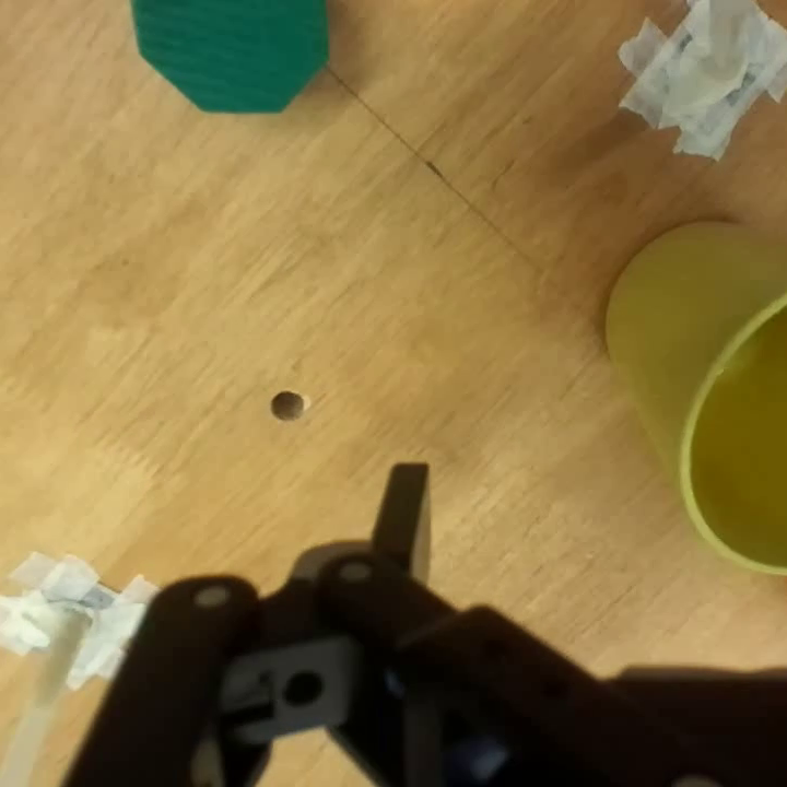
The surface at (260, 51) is 0.037 meters above the table.
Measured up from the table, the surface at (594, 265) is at 0.000 meters.
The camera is 0.222 meters above the table.
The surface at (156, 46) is 0.039 meters above the table.
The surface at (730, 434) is 0.035 meters above the table.
